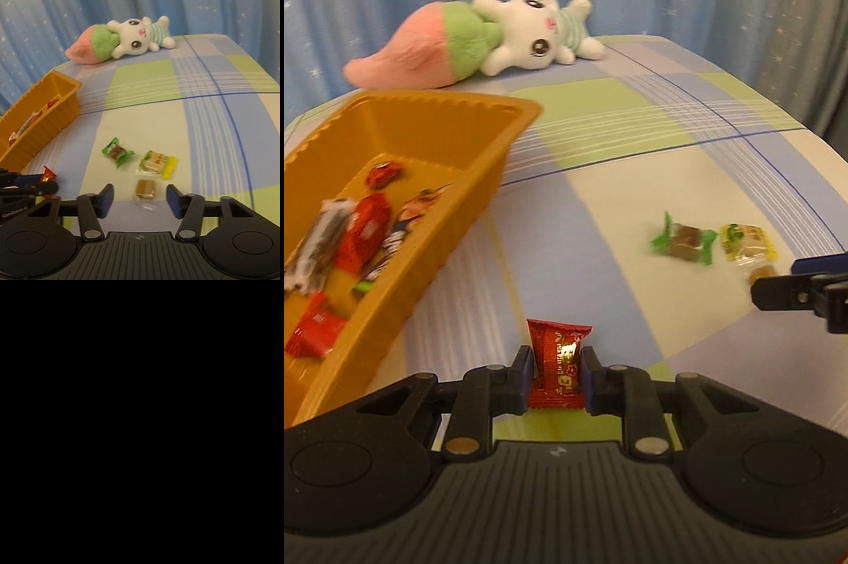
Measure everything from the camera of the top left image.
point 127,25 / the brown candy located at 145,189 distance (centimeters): 43.2
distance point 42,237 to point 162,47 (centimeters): 52.0
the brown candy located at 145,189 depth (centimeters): 17.6
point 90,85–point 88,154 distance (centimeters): 22.1
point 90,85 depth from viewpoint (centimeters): 38.3
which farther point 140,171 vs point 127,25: point 127,25
